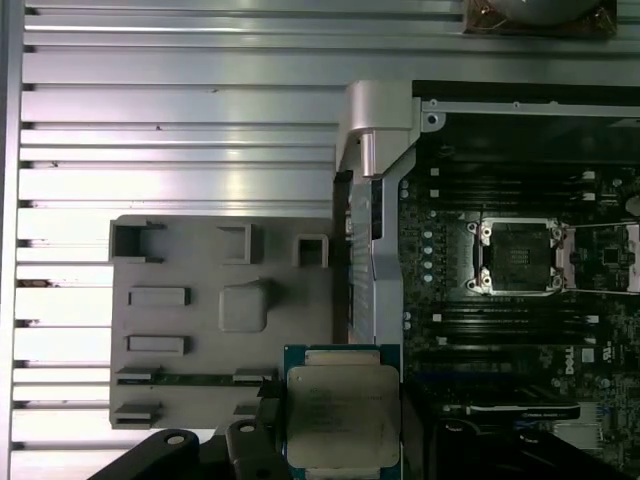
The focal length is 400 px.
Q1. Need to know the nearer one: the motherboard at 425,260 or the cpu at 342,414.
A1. the cpu

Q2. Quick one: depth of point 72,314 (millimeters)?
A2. 389 millimeters

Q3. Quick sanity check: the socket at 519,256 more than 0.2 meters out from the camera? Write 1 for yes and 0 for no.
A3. 1

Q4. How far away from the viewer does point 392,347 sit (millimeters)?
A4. 160 millimeters

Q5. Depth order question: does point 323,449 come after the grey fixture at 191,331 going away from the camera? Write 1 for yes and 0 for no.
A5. 0

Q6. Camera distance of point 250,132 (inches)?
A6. 15.8 inches

